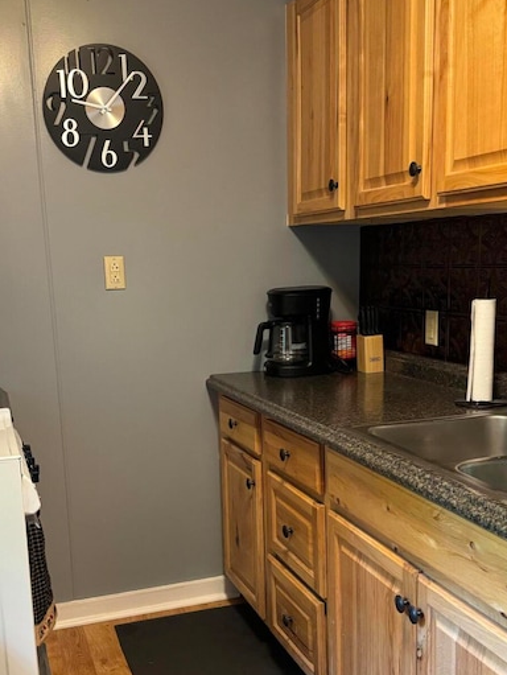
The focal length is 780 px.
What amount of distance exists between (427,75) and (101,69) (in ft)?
3.82

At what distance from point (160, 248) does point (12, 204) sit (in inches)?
20.2

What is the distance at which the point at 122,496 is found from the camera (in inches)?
111

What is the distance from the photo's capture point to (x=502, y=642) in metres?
1.28

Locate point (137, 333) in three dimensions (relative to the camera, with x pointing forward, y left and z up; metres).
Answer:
(2.79, 0.41, 0.01)

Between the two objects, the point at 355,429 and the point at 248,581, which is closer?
the point at 355,429

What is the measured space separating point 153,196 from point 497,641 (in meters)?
1.95

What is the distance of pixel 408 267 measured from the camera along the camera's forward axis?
275 cm

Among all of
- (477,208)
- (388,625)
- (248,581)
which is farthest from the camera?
(248,581)

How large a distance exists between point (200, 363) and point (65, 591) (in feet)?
3.17

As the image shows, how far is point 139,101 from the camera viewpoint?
2.72 metres

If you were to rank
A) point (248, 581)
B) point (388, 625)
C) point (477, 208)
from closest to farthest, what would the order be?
point (388, 625) → point (477, 208) → point (248, 581)

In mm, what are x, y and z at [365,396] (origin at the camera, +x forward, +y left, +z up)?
(2331, -336, -181)

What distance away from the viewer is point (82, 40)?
8.69 feet

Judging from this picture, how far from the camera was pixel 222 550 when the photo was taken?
9.72ft

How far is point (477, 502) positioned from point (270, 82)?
6.55ft

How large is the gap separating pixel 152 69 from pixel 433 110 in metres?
1.14

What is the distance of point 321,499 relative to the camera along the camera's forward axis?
200 cm

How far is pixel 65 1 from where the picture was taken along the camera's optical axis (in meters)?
2.62

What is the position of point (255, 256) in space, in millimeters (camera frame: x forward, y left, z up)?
(2915, -7, 294)

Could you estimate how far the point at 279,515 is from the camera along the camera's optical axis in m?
2.31

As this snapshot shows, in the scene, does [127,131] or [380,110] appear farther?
[127,131]

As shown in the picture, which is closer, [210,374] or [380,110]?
[380,110]
